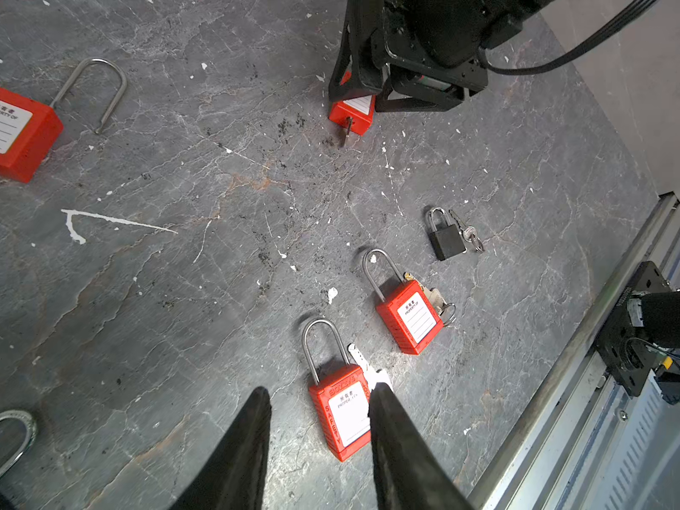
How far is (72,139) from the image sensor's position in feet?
0.605

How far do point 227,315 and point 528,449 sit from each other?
301 millimetres

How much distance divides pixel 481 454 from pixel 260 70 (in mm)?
381

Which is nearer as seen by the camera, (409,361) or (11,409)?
(11,409)

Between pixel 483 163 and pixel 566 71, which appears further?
pixel 566 71

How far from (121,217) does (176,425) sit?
13.4 centimetres

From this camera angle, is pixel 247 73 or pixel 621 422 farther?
pixel 621 422

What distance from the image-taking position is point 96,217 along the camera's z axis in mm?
182

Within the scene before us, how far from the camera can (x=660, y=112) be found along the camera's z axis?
525 mm

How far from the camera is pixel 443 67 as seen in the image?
19.3 centimetres

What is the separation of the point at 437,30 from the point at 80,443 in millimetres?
309

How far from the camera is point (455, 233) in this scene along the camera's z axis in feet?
0.981

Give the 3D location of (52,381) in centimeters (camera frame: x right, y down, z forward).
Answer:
(-16.7, 6.8, 15.7)

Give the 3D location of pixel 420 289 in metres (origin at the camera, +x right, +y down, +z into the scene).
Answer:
(0.075, 0.029, 0.276)

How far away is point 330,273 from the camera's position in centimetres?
24.4

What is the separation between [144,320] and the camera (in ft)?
0.596

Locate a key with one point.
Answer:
(348, 132)

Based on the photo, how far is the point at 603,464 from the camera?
321mm
